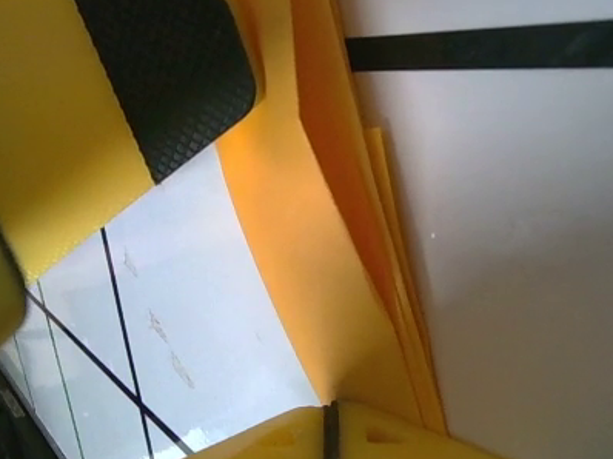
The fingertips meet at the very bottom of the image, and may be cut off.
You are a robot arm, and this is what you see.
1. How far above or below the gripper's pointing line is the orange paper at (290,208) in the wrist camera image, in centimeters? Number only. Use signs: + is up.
3.4
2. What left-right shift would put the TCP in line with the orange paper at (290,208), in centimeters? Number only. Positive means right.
-0.6
